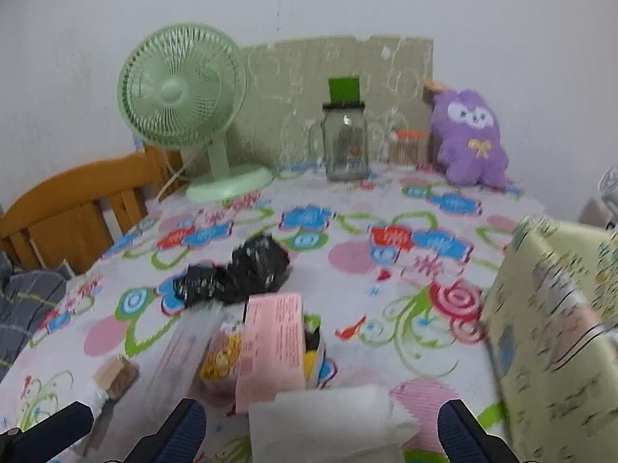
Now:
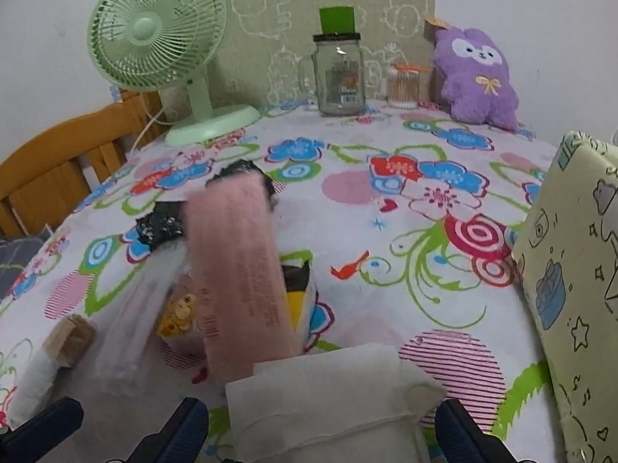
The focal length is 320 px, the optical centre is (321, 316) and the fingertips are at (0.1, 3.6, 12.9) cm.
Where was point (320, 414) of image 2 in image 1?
[326, 437]
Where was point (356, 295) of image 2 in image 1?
[354, 352]
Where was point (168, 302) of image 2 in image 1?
[208, 352]
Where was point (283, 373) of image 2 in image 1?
[298, 401]
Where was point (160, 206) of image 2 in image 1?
[193, 269]
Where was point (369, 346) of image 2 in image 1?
[367, 386]
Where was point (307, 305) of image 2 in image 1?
[317, 361]
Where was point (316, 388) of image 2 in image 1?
[324, 419]
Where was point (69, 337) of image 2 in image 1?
[118, 375]
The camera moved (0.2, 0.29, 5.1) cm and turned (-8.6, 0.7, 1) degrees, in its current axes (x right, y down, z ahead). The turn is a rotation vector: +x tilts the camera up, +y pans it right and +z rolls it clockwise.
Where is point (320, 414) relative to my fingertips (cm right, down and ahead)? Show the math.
Same point in image 1: (326, 437)
Lens distortion: too large to triangulate
Estimated depth ~ 10.3 cm
Right of the camera = (x - centre x) * depth / focal length = (320 - 321) * 10.3 / 320 = 0.0 cm
Down from the camera = (y - centre y) * depth / focal length = (414 - 316) * 10.3 / 320 = 3.2 cm
Offset = (right, down, depth) - fingertips = (0.0, 3.2, 10.3) - (0.1, 3.6, 12.9) = (-0.1, -0.4, -2.6) cm
Is that point where the fingertips would close? maybe
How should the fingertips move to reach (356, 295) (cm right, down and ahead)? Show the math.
Same point in image 1: (354, 352)
Lens distortion: small
With the camera's turn undone = (354, 352) rotated by (8.6, -0.7, -1) degrees = (350, 303)
Disparity in y = 303 - 295 = 8 px, too small to triangulate
Estimated depth ~ 17.4 cm
Right of the camera = (x - centre x) * depth / focal length = (356 - 321) * 17.4 / 320 = 1.9 cm
Down from the camera = (y - centre y) * depth / focal length = (295 - 316) * 17.4 / 320 = -1.1 cm
Offset = (right, down, depth) - fingertips = (1.9, -1.1, 17.4) - (0.1, 3.6, 12.9) = (1.8, -4.7, 4.5) cm
Is that point where the fingertips would close? no
